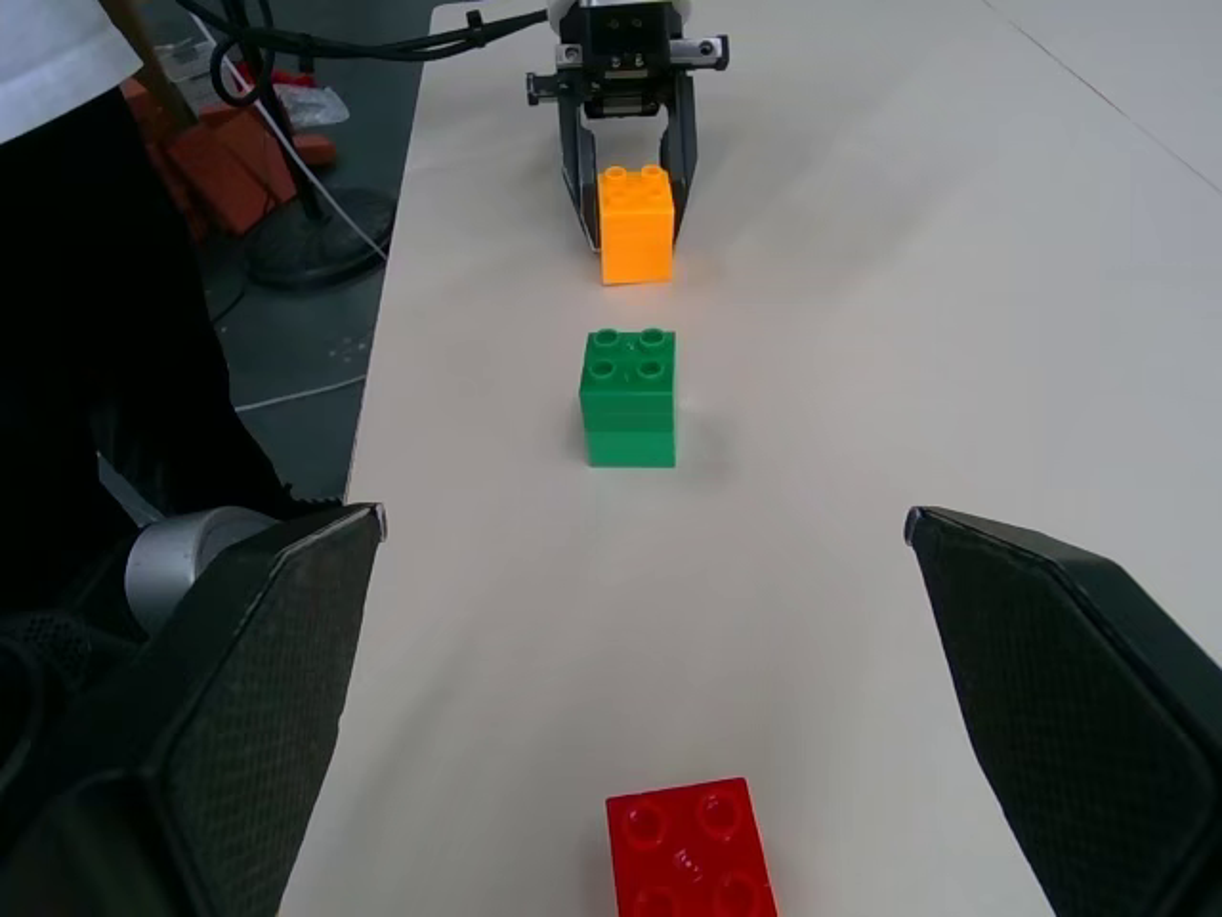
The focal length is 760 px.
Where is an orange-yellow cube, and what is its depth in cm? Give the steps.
Location: (634, 199)
Endpoints: (637, 174), (637, 281)
Size in pixels = 281 - 174 = 107 px
Physical size ≈ 4.5 cm
Depth = focal length * physical size / size in pixels = 760 * 4.5 / 107 = 32.0 cm
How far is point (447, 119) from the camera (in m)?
0.478
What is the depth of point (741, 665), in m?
0.208
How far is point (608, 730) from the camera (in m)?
0.200
